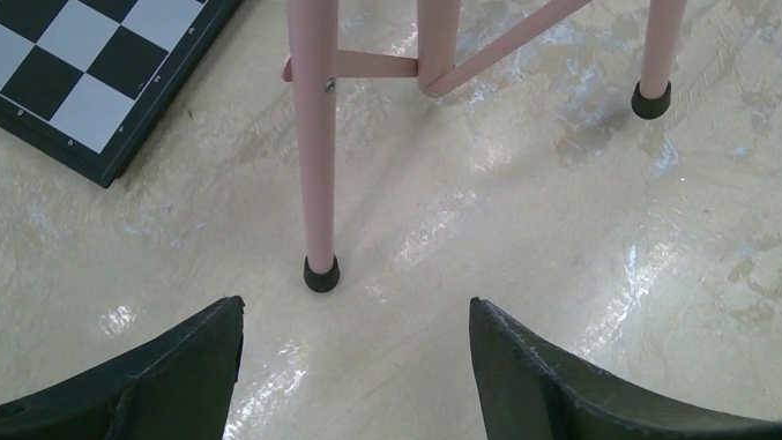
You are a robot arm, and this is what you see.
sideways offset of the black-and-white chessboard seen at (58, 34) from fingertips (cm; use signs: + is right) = -18.2
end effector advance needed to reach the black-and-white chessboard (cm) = 19.7
